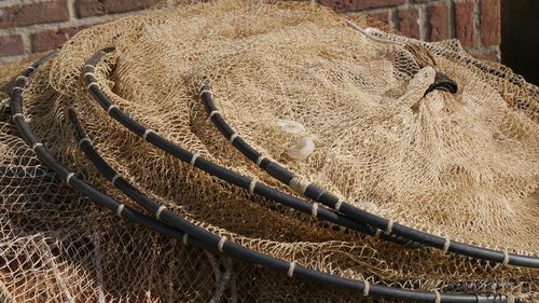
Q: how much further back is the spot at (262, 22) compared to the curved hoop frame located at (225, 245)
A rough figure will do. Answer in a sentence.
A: Behind the curved hoop frame located at (225, 245), at a greater camera distance, sits the spot at (262, 22), by 0.5 m.
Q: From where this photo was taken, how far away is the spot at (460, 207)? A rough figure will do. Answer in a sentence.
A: From the viewpoint of this photo, the spot at (460, 207) is 1.7 m away.
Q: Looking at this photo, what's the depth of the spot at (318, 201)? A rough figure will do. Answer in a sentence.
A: The estimated depth of the spot at (318, 201) from the camera is 1.6 m.
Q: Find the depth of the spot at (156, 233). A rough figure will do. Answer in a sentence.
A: The spot at (156, 233) sits 1.6 m from the camera.
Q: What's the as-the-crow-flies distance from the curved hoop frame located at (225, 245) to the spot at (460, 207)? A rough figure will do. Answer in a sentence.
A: distance from the curved hoop frame located at (225, 245) to the spot at (460, 207) is roughly 0.4 m
